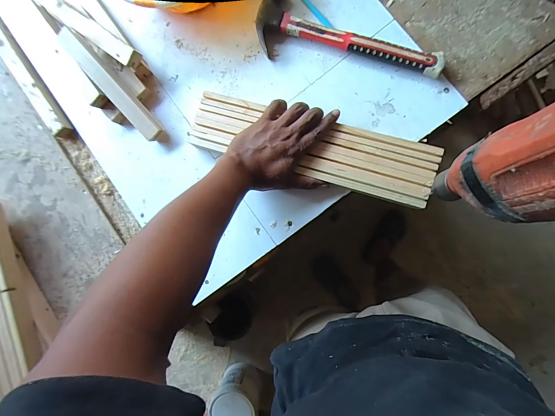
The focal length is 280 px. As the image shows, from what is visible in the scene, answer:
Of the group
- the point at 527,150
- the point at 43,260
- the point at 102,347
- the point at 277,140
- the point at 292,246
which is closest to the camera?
the point at 102,347

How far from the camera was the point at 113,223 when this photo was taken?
460mm

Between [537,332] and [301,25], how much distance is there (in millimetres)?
1506

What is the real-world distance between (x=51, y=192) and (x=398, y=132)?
55.3cm

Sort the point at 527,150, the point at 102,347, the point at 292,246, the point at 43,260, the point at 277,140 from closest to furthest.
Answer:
the point at 102,347 < the point at 527,150 < the point at 277,140 < the point at 43,260 < the point at 292,246

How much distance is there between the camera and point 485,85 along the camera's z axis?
39.9 centimetres

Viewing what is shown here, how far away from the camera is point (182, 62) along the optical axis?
1.472 ft

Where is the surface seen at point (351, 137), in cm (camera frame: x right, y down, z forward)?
(10.1, -9.7, 38.8)

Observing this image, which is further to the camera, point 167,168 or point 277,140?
point 167,168

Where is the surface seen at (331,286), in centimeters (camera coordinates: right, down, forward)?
(23.1, 33.3, 120.7)

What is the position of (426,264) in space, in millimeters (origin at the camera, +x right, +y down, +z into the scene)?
(630, 238, 1201)

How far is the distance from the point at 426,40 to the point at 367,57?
0.088m

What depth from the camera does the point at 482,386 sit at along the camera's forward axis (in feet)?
0.783

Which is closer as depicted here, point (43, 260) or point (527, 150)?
point (527, 150)

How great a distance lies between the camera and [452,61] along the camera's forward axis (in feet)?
1.323

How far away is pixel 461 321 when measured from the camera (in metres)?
0.461

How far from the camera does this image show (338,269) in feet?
3.981

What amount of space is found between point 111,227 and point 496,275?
141.8cm

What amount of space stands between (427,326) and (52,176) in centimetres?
63.7

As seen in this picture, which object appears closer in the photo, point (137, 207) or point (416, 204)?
point (416, 204)

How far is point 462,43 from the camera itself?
40.2 cm

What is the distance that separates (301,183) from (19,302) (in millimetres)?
448

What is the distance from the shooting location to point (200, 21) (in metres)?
0.446
